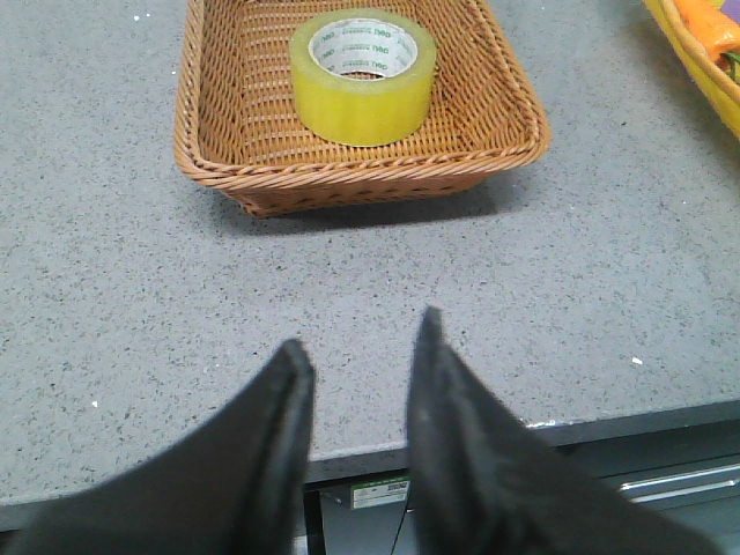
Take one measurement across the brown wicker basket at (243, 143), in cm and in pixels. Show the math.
True span ≈ 24.4 cm
Edge pixels: (176, 108), (541, 108)
Apparent span = 541 − 176 = 365 px
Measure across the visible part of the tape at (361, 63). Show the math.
True span ≈ 10.4 cm
Edge pixels: (291, 77), (433, 77)
Apparent span = 433 − 291 = 142 px
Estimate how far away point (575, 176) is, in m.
0.442
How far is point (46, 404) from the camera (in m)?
0.317
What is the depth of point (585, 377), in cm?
33.7
